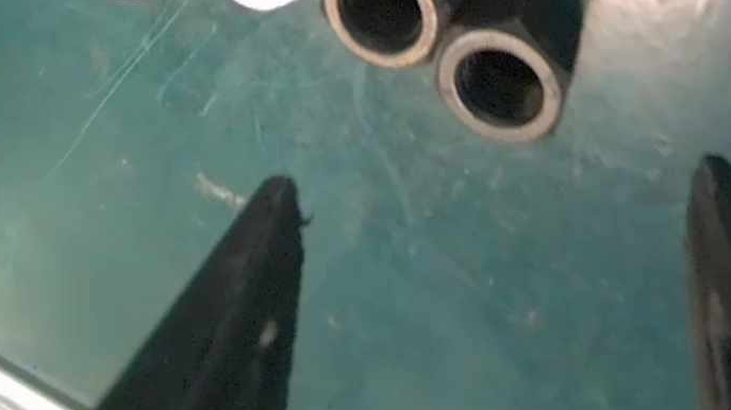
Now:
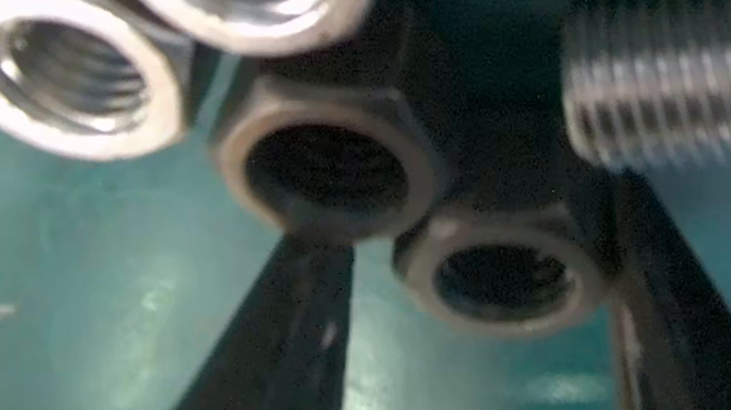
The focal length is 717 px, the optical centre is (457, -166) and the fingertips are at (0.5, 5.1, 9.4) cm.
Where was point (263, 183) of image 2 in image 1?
[350, 23]
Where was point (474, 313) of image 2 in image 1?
[490, 120]
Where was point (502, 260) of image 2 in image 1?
[503, 85]
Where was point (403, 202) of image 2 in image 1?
[423, 29]
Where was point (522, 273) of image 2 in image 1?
[512, 85]
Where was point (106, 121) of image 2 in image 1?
out of view
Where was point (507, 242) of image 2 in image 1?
[487, 47]
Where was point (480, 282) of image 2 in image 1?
[488, 95]
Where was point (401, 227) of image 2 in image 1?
[426, 47]
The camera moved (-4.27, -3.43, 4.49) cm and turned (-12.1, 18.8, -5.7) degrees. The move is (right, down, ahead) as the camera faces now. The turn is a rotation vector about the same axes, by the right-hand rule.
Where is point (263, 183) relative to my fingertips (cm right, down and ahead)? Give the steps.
Same point in image 1: (350, 23)
Lens distortion: small
Without the rotation = (350, 23) rotated by (12.1, -18.8, 5.7) degrees = (82, -146)
Parallax in y = -146 - 183 = -329 px
Pixels from centre = -146 - (-166) = 20 px
Depth = (focal length × move down - pixels from centre × move ahead) / parallax = (717 × (-3.43) - 20 × 4.49) / (-329) = (-2459.31 - 89.8) / (-329) = -2549.11 / (-329) = 7.7 cm
Right of the camera ≈ -2.1 cm
Down from the camera ≈ 3.5 cm
From the fingertips = (right, down, depth) - fingertips = (-2.1, 3.5, 7.7) - (0.5, 5.1, 9.4) = (-2.6, -1.6, -1.7) cm
Between the fingers? no
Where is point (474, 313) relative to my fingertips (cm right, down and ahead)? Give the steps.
Same point in image 1: (490, 120)
Lens distortion: small
Without the rotation = (490, 120) rotated by (12.1, -18.8, 5.7) degrees = (233, -46)
Parallax in y = -46 - 313 = -359 px
Pixels from centre = -46 - (-166) = 120 px
Depth = (focal length × move down - pixels from centre × move ahead) / parallax = (717 × (-3.43) - 120 × 4.49) / (-359) = (-2459.31 - 538.8) / (-359) = -2998.11 / (-359) = 8.4 cm
Right of the camera ≈ 0.2 cm
Down from the camera ≈ 5.2 cm
From the fingertips = (right, down, depth) - fingertips = (0.2, 5.2, 8.4) - (0.5, 5.1, 9.4) = (-0.3, 0.1, -1.0) cm
Between the fingers? yes
